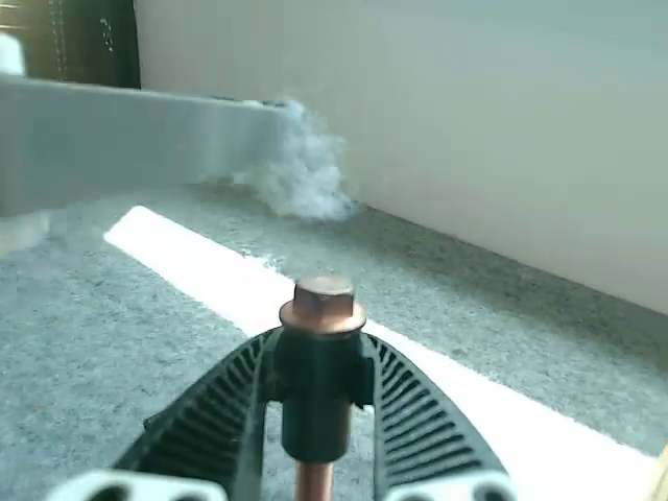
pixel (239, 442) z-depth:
8.5cm
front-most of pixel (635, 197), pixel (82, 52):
pixel (635, 197)
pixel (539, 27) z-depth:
39.4cm
